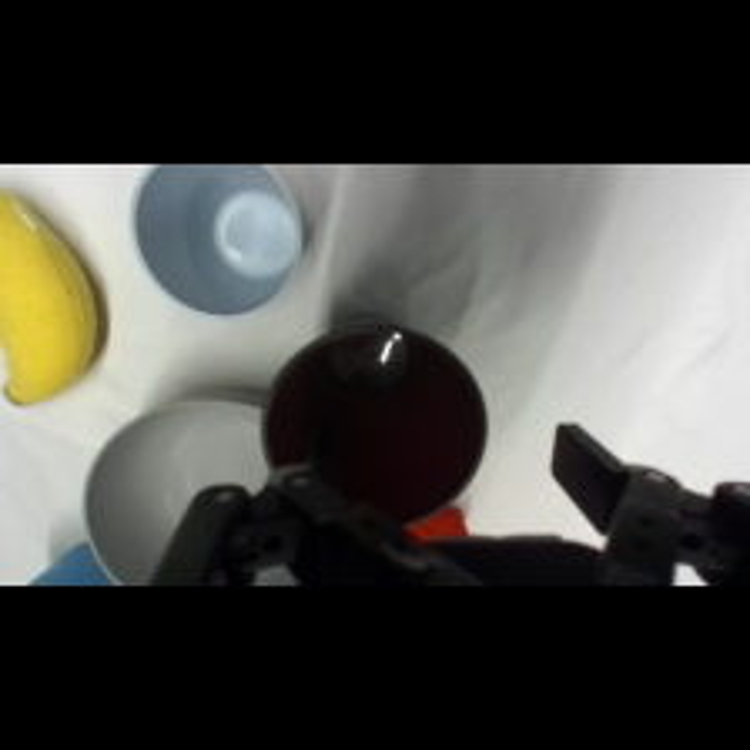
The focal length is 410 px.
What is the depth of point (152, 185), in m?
0.19
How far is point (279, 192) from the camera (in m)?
0.23
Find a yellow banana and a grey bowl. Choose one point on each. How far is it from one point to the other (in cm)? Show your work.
Yellow banana: pixel (48, 309), depth: about 23.7 cm
Grey bowl: pixel (215, 239), depth: about 25.7 cm
Gap in the image plane: about 10.2 cm
Depth gap = 25.7 - 23.7 = 2.0 cm
Straight-line distance = sqrt(gap in the image plane^2 + depth gap^2) = sqrt(10.2^2 + 2.0^2) = 10.4 cm
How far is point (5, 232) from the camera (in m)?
0.23
